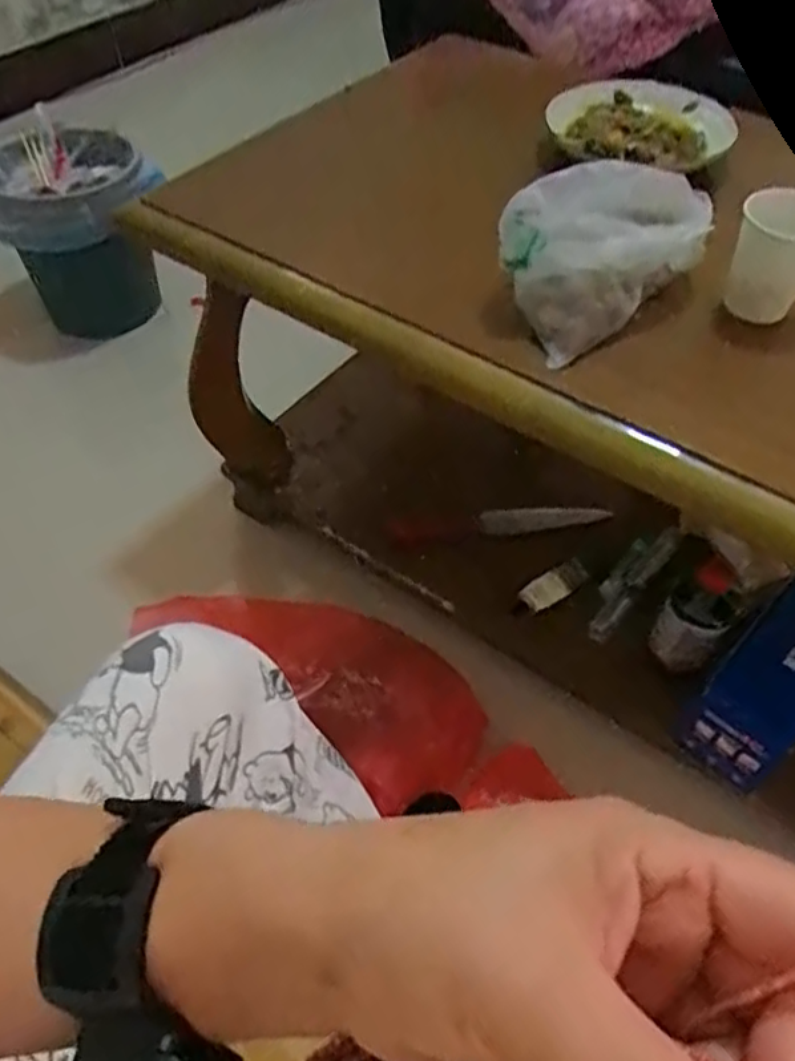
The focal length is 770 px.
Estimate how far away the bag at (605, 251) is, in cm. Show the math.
Edge pixels: (522, 314), (706, 193)
Actual span ≈ 17.6 cm
Span in the image = √((706 − 522)² + (314 − 193)²) = 220 px
Depth = focal length × actual span ÷ span in the image = 770 × 17.6 ÷ 220 = 61.6 cm
